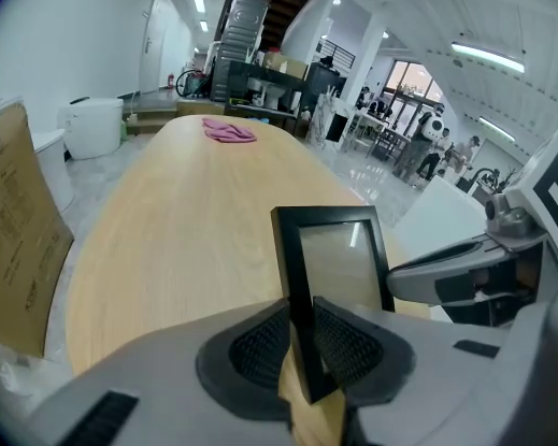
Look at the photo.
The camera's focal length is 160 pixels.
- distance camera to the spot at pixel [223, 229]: 20.3 cm
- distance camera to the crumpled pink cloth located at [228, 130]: 45.3 cm
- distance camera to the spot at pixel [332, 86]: 198.7 cm
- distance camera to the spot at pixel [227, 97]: 163.2 cm
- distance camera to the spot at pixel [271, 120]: 225.2 cm
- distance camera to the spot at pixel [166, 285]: 13.6 cm
